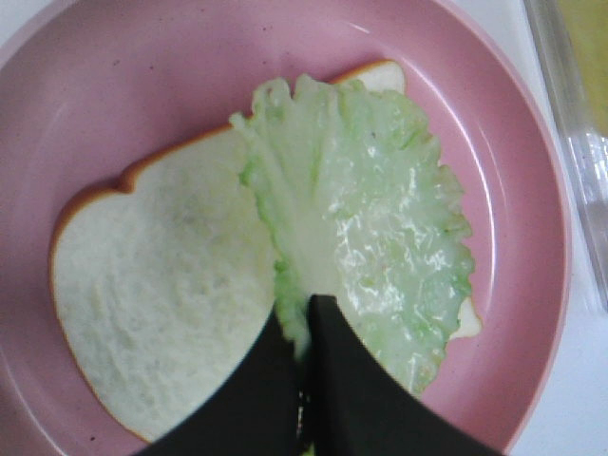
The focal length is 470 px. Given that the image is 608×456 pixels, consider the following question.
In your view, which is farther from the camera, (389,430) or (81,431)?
(81,431)

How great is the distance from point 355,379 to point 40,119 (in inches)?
4.69

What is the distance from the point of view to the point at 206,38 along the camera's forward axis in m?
0.15

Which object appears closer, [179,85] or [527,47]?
[179,85]

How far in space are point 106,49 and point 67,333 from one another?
0.278 feet

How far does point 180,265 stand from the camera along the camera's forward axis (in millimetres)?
142

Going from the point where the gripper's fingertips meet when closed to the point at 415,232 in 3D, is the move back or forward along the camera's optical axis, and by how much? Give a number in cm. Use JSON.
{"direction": "forward", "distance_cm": 2.0}

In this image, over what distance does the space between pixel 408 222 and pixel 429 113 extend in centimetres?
5.9

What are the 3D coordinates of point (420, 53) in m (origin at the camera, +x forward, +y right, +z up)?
(0.170, 0.043, 0.055)

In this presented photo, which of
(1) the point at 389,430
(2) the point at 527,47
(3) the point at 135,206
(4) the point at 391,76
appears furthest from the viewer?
(2) the point at 527,47

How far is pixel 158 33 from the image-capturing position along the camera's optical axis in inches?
5.83

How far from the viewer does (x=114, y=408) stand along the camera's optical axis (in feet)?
0.47

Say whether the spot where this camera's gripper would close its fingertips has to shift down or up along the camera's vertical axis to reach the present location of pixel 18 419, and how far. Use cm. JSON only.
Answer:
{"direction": "down", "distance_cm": 3.2}

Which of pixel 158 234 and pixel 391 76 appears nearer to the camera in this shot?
pixel 158 234

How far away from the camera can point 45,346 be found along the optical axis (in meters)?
0.15

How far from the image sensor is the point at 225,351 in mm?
148

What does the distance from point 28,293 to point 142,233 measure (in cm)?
4.2

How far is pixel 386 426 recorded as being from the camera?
0.07 meters

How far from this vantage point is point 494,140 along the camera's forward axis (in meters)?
0.18

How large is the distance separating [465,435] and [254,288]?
0.302 feet

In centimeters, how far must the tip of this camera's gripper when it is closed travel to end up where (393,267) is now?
3.4

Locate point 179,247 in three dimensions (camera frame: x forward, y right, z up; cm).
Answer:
(14.1, -3.7, -1.2)

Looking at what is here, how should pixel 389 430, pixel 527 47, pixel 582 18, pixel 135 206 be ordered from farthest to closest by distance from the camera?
pixel 527 47 → pixel 582 18 → pixel 135 206 → pixel 389 430

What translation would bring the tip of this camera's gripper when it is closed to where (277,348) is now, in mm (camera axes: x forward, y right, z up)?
(-30, -5, 5)

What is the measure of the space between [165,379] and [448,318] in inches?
3.47

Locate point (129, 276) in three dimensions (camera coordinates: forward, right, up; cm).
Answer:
(13.9, -5.1, -2.1)

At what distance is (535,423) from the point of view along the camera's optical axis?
0.22 m
